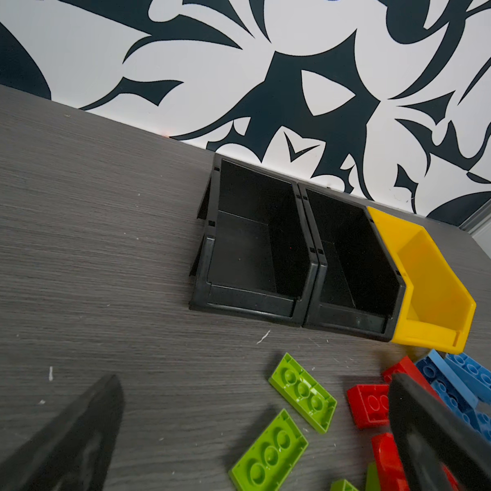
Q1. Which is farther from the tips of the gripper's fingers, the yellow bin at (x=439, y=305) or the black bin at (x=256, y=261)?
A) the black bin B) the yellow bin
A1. B

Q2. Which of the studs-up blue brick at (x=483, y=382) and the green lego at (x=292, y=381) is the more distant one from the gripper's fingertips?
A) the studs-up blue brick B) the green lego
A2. A

